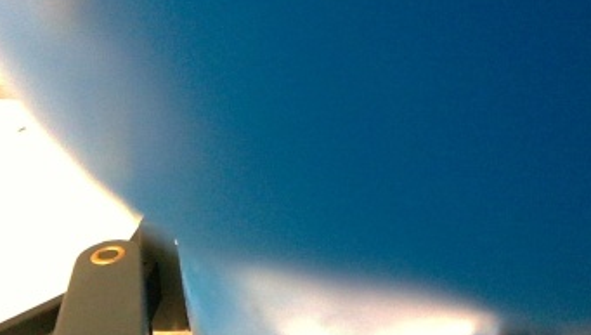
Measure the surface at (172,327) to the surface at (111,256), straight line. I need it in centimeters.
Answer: 2.2 centimeters
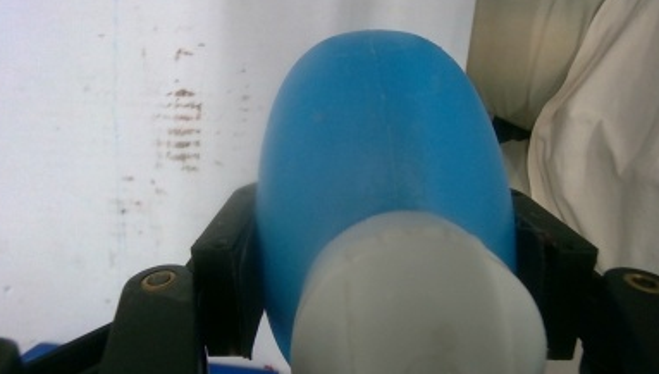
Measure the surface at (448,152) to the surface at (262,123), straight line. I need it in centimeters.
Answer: 27.4 centimeters
